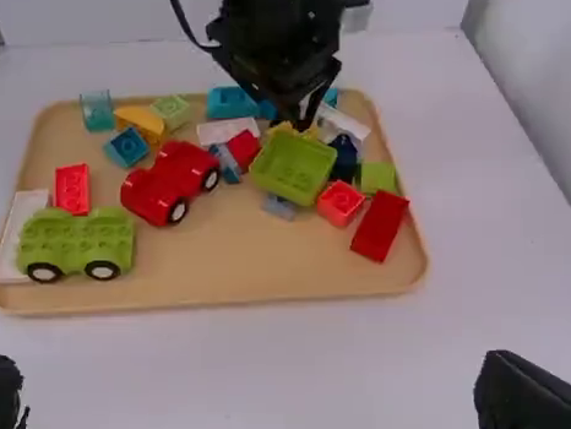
(1) If this image were rotated 180 degrees, which side of the red car near (168,183) would the gripper be on, left or right?
Solution: Left.
(2) If I crop a thin strip at a time from the right side, which of the red car near (168,183) or the green car near (77,245) stays in the picture longer?
Solution: The green car.
(3) Should a hand pushing the green car near (77,245) toward the gripper rest on its right side, camera's view?
Solution: No.
